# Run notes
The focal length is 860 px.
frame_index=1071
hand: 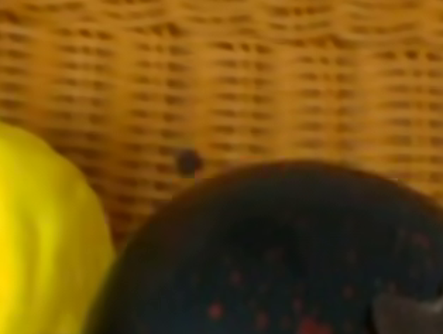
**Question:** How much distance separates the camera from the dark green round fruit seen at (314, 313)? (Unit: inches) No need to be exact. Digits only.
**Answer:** 4

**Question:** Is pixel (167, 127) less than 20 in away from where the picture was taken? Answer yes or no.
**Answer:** yes

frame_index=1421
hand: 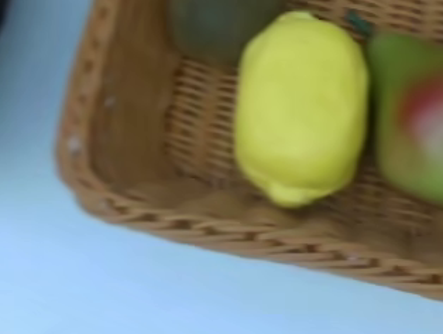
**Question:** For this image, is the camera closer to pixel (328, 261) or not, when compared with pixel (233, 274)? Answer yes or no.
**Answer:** yes

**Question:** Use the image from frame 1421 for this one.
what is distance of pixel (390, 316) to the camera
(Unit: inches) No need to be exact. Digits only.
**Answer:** 16

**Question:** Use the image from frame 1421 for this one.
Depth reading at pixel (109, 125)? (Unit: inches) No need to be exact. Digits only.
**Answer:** 15

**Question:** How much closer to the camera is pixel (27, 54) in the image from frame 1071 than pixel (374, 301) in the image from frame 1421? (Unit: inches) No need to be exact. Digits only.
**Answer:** 6

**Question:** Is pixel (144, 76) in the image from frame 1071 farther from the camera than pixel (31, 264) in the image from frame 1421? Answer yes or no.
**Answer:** no

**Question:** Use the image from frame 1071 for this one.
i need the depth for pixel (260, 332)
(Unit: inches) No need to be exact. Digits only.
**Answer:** 4

